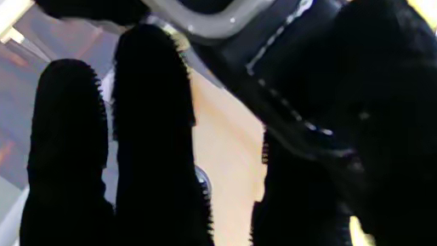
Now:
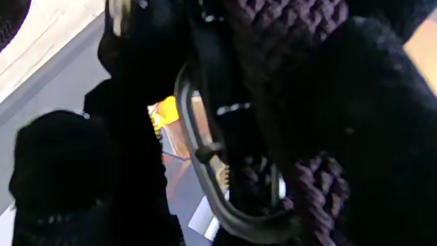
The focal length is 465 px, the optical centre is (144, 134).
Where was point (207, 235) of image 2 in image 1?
hidden
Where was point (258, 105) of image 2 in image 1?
moved
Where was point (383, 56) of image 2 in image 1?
on the gripper
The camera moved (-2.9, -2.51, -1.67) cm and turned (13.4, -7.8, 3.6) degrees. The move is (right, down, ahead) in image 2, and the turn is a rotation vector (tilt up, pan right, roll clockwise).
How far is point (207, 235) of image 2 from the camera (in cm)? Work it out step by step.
Match in image 1: hidden, so can't triangulate
Depth ≈ 47.8 cm
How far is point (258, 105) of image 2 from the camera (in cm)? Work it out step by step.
Match in image 1: it moved, so can't triangulate
Depth ≈ 11.2 cm
